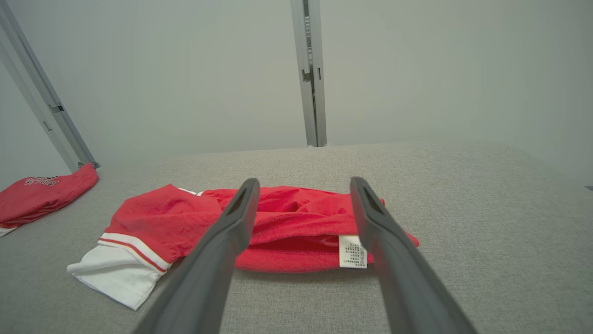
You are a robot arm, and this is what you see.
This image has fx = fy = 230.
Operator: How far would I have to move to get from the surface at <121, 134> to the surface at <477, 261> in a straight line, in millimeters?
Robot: Looks like 1161 mm.
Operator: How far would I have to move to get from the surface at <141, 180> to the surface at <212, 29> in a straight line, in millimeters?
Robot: Looks like 502 mm.
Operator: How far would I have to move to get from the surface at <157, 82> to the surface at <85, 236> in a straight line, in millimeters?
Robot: Looks like 628 mm.
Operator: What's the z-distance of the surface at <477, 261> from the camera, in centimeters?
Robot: I'd estimate 23.5 cm.
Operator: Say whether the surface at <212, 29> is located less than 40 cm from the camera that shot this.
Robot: no
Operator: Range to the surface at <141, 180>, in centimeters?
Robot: Around 47.8 cm.
